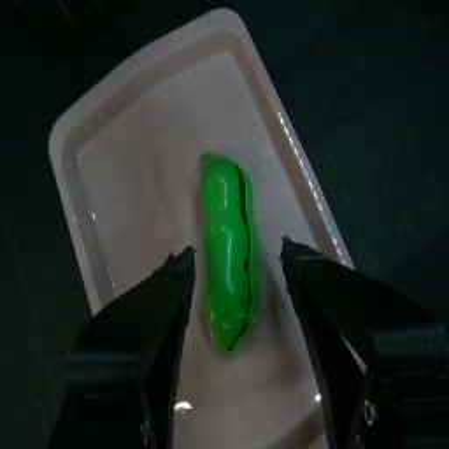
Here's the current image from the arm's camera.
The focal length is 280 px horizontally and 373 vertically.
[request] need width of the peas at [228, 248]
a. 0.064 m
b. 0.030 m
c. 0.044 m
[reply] b. 0.030 m
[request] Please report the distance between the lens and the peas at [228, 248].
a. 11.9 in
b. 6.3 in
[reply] b. 6.3 in
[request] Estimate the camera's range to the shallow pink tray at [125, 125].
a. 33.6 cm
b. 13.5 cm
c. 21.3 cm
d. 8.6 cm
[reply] c. 21.3 cm
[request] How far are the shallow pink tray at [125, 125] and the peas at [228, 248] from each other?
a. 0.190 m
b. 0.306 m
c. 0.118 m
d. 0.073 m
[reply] c. 0.118 m
